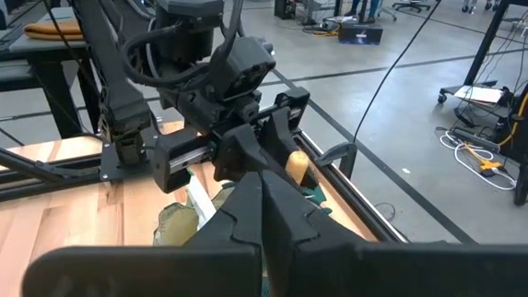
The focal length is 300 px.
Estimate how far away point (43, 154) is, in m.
0.658
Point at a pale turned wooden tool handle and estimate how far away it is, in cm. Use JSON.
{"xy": [298, 162], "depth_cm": 24.5}
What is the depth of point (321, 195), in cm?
36.7
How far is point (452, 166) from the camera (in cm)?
194.2
